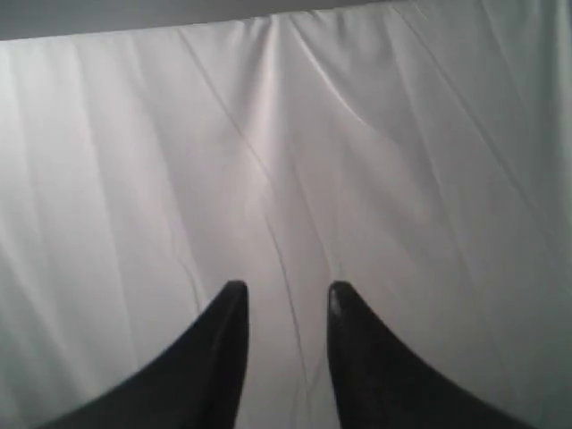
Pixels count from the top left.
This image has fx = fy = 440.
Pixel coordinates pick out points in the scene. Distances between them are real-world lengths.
Prompt: Measure the straight-line distance from pixel 228,351 to pixel 512,259. Round it. Tell me briefly.
Response: I get 93 centimeters.

Prompt: How much distance separates the camera from pixel 240,301? Round it. Tell me briefly.
Response: I'd say 10 centimeters.

Prompt: What's the camera depth reading for pixel 473,217? Round it. Tell me briefly.
Response: Estimated at 88 centimeters.

Prompt: Find the depth of pixel 228,351. Round it. Tell me briefly.
Response: About 9 centimeters from the camera.

